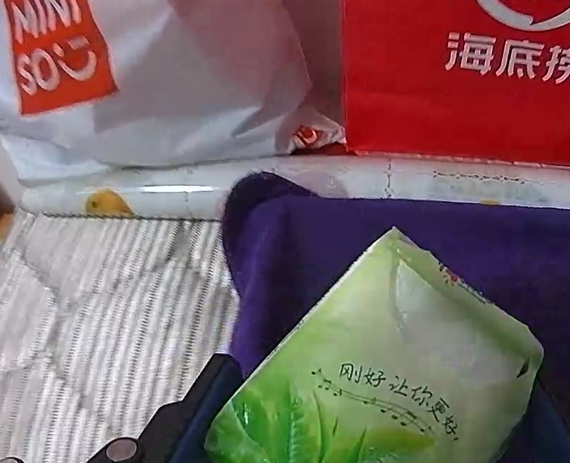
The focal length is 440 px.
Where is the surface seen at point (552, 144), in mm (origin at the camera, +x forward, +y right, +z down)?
(275, 193, -67)

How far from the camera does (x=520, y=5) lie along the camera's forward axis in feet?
0.683

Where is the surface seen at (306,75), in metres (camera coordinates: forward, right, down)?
(0.311, 0.012, -0.115)

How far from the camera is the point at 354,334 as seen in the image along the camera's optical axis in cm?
8.6

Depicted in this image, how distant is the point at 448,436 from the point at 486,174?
8.20 inches

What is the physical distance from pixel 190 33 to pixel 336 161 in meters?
0.119

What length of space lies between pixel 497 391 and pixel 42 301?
291 mm

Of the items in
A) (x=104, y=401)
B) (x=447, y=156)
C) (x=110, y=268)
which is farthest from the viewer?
(x=447, y=156)

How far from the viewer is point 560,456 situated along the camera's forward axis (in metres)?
0.064

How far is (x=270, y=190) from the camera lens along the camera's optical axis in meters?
0.244

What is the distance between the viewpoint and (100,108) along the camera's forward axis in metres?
0.239

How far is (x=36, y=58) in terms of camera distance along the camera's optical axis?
22.4cm

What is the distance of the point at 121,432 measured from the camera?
212mm

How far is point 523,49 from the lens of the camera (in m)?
0.229

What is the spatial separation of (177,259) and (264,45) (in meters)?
0.146

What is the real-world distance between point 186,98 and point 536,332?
0.242 m

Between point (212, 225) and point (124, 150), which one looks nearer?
point (124, 150)

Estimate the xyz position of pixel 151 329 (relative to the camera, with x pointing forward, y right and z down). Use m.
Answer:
(0.251, -0.082, 0.057)

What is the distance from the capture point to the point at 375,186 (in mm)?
251

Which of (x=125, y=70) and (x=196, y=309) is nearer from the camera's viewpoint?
(x=125, y=70)

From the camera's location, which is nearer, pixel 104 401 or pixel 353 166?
pixel 104 401

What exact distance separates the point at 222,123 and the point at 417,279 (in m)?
0.212

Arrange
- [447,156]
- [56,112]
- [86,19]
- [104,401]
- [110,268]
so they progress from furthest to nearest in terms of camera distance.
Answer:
[447,156], [110,268], [56,112], [104,401], [86,19]
